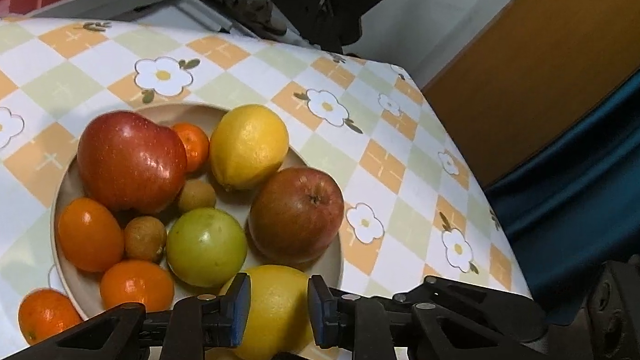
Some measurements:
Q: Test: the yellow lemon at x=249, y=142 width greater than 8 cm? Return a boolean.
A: False
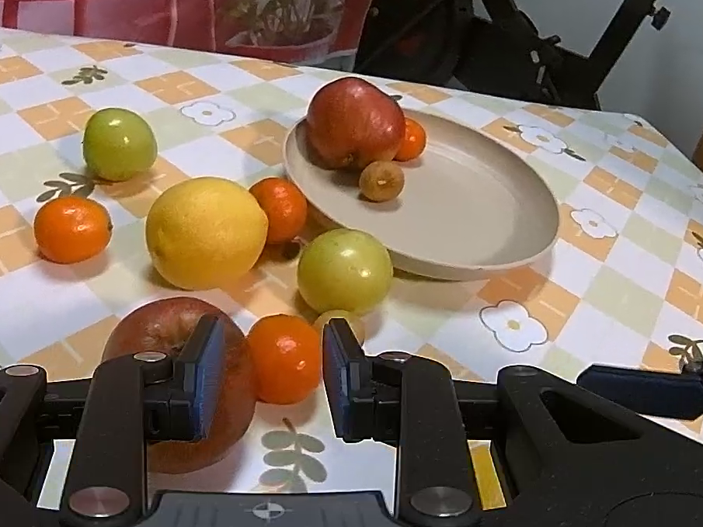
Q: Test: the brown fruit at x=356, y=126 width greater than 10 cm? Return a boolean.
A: False
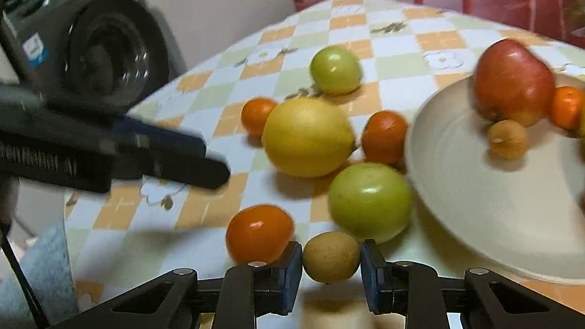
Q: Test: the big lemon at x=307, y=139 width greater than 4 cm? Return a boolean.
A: True
